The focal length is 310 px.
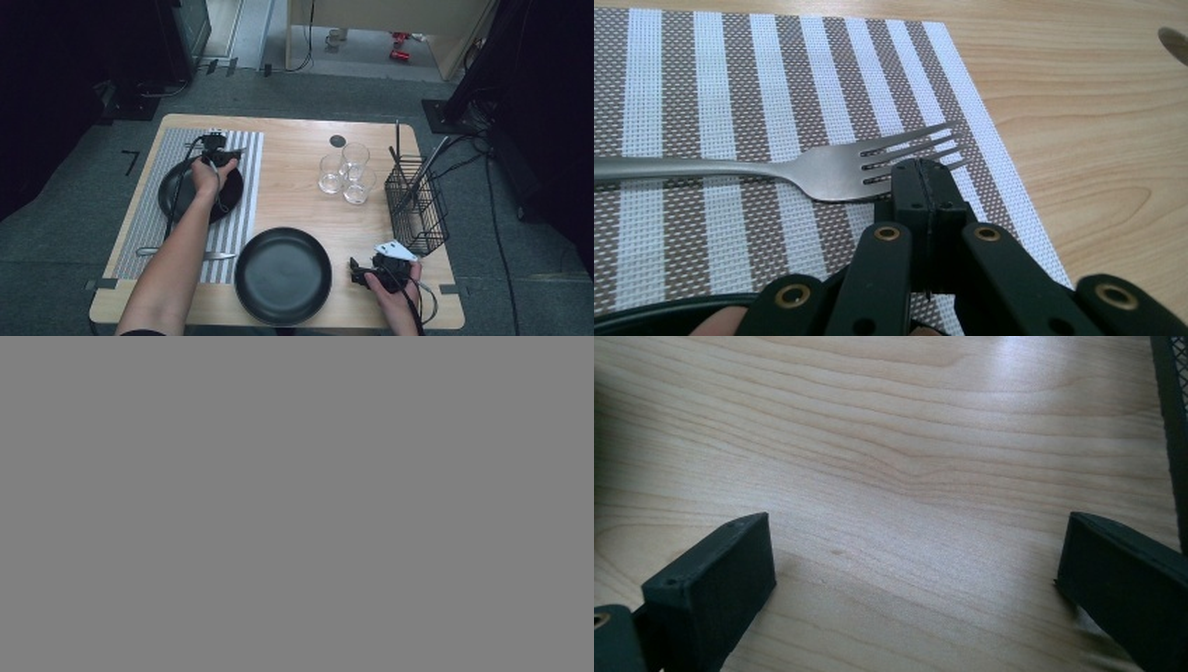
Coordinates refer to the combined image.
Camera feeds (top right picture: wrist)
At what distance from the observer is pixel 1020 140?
0.153 meters

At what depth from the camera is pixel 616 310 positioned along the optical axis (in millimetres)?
83

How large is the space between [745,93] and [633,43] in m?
0.047

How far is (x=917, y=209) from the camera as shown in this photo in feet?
0.252

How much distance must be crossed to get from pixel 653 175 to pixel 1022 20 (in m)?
0.222

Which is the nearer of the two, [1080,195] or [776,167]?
[776,167]

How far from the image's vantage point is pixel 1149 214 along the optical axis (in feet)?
0.510

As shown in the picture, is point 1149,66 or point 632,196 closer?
point 632,196

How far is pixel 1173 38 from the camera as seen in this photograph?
0.836 ft

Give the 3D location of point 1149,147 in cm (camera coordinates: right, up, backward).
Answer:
(15.5, 1.2, -18.1)

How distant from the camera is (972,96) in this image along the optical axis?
0.518 ft

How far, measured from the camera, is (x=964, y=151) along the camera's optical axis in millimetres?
140

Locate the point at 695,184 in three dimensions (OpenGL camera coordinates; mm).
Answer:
(-66, -6, -102)

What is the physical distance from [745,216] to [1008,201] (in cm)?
10.6

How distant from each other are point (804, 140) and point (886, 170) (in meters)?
0.034

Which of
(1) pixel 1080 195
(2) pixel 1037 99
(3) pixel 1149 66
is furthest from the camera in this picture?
(3) pixel 1149 66

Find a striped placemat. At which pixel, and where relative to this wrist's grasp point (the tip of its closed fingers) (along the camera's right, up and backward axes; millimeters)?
(736,84), offset (-72, 41, -10)

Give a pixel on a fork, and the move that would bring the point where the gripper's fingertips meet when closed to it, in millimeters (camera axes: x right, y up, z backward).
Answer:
(806, 168), offset (-41, 7, -1)

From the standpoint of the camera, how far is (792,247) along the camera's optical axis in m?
0.102
